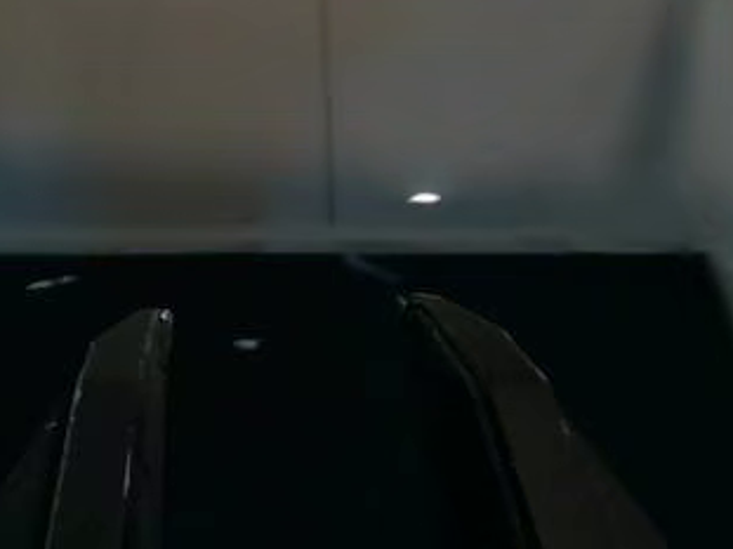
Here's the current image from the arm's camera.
Does the camera see the surface at (x=55, y=253) at a greater distance than the surface at (x=628, y=149)?
Answer: No.
Does the camera see the surface at (x=251, y=279) at a greater distance than the surface at (x=71, y=545)?
Answer: Yes.
Does the camera see the surface at (x=109, y=493) at a greater distance than the surface at (x=602, y=144)?
Answer: No.
What distance is there between the surface at (x=288, y=104) and the surface at (x=628, y=149) (inches)? Tell me briefly.
Answer: Just about 13.9 inches.
How far is the surface at (x=71, y=545) to the surface at (x=251, y=279) (inches)? Tell me briefly.
Answer: Close to 33.0 inches.
depth of the surface at (x=288, y=104)
Use inches. Tell me briefly.
Answer: Estimated at 40.3 inches.
